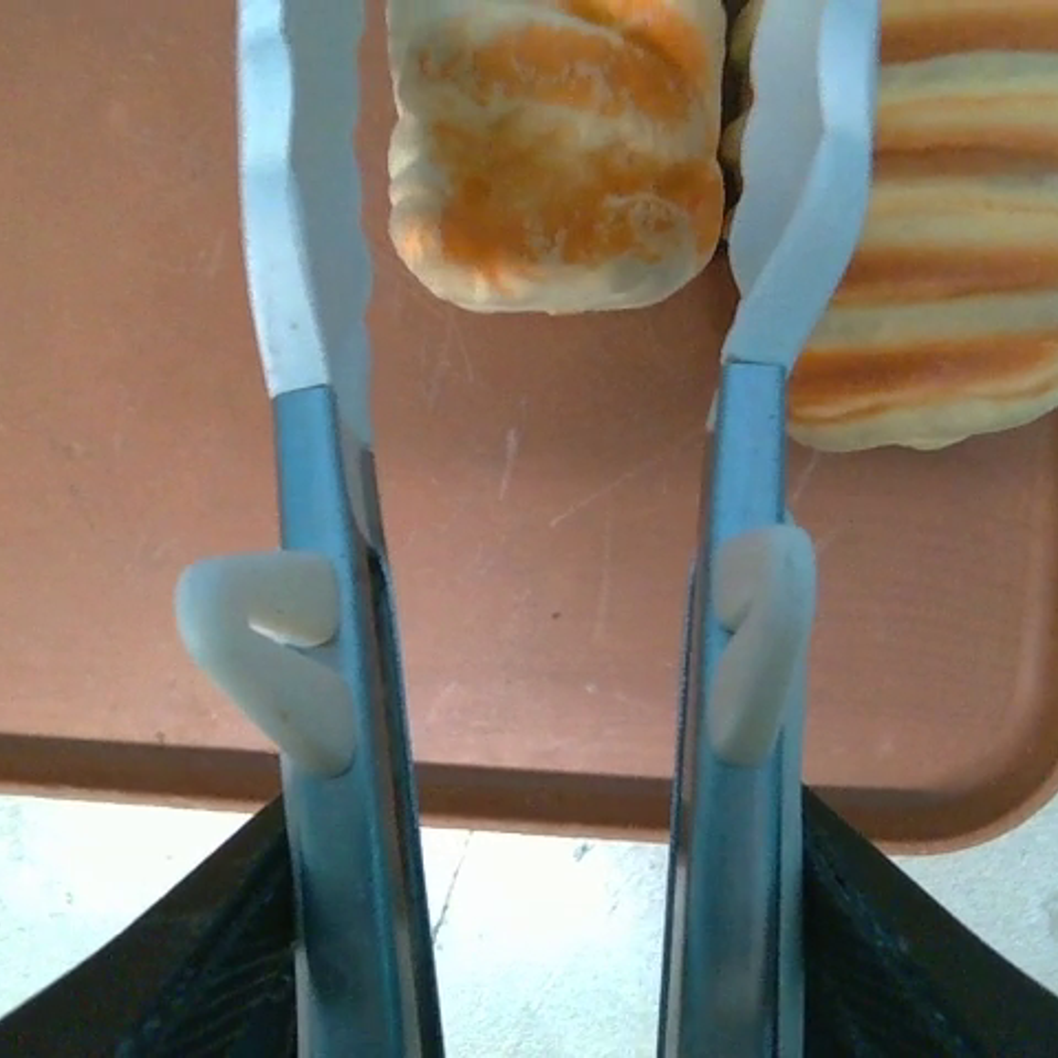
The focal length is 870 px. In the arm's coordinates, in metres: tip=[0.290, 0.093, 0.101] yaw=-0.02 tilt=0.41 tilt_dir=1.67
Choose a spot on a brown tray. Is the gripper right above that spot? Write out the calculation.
Brown tray: at (47, 395)
Going straight down, the gripper lands at: (566, 645)
Gap right in the picture ≈ -0.114 m
Gap up in the picture ≈ 0.056 m
Picture right, in the arm's axes = (cos(yaw), sin(yaw)) = (cos(-0.02), sin(-0.02)) = (1.000, -0.020)
Picture up, in the arm's axes = (-sin(yaw), cos(yaw)) = (0.020, 1.000)
Move = gap right · picture right + gap up · picture up = -0.114 · (1.000, -0.020) + 0.056 · (0.020, 1.000) = (-0.113, 0.058) m
New position = tip + move = (0.290, 0.093) + (-0.113, 0.058) = (0.177, 0.151) m
Distance to move = √((-0.113)² + 0.058²) = 0.127 m
Lined up (within 0.02 m)? 0.127 ≥ 0.02, so no
